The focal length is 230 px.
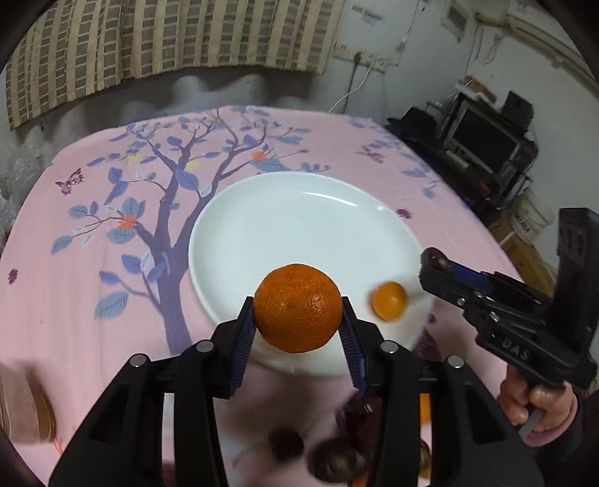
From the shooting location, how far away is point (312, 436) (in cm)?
13.5

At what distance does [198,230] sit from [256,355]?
12.5 centimetres

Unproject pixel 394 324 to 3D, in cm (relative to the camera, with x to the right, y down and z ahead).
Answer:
(9.7, 7.7, 20.4)

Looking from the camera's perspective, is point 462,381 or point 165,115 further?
point 165,115

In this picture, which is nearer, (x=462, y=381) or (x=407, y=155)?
(x=462, y=381)

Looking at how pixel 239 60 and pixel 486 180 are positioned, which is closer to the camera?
pixel 239 60

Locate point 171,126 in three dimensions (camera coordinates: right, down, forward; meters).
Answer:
(-0.261, -0.250, 0.383)

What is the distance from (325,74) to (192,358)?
3.778 ft

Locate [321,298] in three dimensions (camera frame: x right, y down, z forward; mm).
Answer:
(11, 23, 102)

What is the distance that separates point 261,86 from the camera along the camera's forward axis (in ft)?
2.622

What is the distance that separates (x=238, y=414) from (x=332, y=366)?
0.271 ft

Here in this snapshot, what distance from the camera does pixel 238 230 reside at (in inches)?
9.59

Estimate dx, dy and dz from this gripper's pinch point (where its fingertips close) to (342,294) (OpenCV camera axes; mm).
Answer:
(47, 13, 93)

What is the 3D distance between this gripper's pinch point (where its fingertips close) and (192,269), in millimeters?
95

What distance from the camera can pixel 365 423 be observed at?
0.136 meters

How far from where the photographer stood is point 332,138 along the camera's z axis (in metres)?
0.476

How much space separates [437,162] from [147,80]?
1.327 metres

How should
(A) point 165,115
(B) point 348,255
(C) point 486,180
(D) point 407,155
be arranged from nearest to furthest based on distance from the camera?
1. (B) point 348,255
2. (D) point 407,155
3. (A) point 165,115
4. (C) point 486,180

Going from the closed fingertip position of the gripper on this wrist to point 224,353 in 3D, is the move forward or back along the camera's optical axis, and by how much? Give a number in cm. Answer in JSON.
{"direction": "back", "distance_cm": 5.7}

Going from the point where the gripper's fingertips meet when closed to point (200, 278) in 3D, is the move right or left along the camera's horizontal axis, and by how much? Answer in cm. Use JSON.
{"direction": "left", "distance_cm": 7.7}

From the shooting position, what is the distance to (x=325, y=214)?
11.49 inches

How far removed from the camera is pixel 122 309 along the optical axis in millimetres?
164

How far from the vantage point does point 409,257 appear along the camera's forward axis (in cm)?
25.7

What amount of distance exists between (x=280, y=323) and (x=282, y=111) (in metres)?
0.566

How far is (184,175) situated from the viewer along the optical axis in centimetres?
29.5

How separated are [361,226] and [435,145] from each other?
3.418 feet

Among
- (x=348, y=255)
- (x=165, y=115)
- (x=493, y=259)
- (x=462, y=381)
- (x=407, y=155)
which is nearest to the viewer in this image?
(x=462, y=381)
